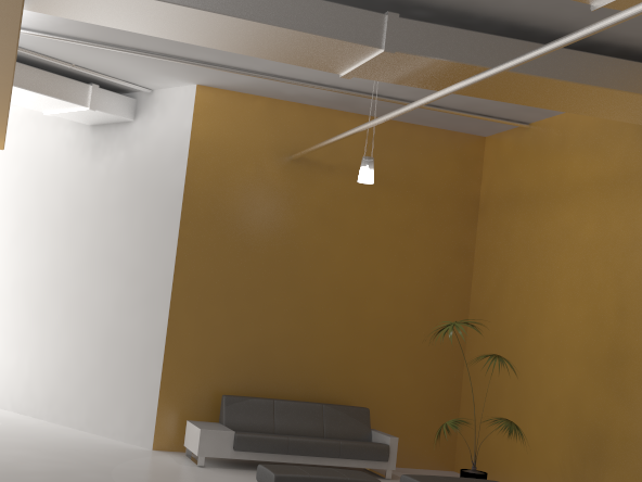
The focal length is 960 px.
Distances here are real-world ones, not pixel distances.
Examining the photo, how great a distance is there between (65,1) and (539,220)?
638 centimetres

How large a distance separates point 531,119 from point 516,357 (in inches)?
115

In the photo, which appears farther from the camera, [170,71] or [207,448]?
[170,71]

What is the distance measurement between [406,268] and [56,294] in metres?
4.82

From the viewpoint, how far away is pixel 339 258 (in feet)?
40.7

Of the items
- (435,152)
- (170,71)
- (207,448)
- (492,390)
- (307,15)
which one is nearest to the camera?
(307,15)

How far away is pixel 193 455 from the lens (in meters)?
11.5

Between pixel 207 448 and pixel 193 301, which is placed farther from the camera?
pixel 193 301

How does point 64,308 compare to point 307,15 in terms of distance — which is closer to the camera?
point 307,15

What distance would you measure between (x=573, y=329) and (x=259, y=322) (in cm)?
376

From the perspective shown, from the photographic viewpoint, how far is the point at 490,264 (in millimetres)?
12611

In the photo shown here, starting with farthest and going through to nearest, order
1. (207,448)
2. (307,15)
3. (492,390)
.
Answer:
1. (492,390)
2. (207,448)
3. (307,15)

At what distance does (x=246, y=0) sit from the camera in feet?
24.8

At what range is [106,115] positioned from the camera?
12421 mm

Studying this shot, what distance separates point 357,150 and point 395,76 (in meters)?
3.79

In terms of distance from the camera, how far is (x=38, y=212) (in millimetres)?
13794

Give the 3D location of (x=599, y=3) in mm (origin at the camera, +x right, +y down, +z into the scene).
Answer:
(1899, -1621, 6673)

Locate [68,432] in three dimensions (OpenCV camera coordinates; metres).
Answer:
(-3.22, 2.44, 12.13)

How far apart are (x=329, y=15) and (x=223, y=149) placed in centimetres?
440

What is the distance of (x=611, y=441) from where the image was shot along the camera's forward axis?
32.3 feet

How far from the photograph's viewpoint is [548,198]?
11533 millimetres

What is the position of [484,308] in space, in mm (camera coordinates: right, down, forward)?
(2115, 881, 12614)

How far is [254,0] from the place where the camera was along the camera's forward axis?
24.9 ft
